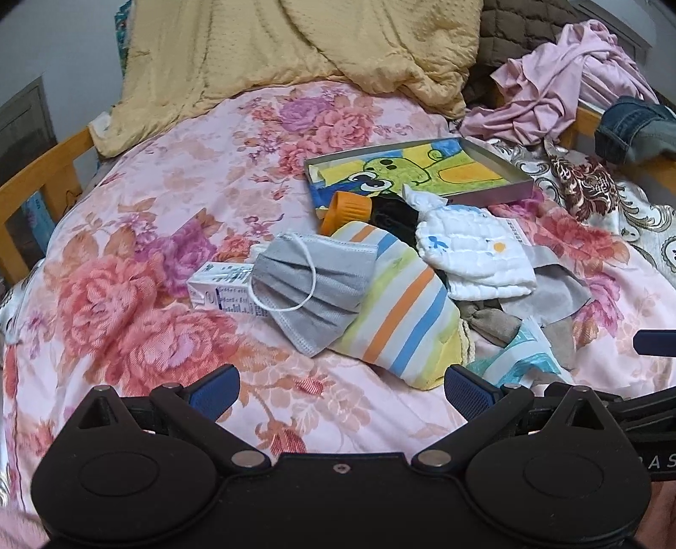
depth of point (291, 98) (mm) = 714
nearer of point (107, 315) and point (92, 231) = point (107, 315)
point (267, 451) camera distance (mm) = 194
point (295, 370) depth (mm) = 254
